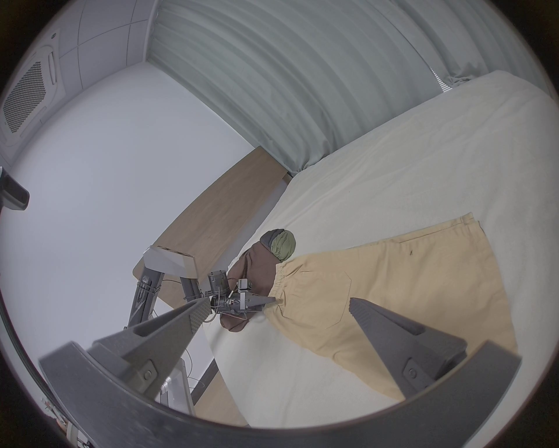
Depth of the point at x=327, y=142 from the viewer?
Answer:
109.2 cm
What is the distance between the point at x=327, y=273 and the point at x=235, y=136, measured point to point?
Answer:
150.6 cm
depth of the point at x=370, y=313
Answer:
6.7 cm
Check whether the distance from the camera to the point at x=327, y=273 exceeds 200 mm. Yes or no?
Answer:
yes
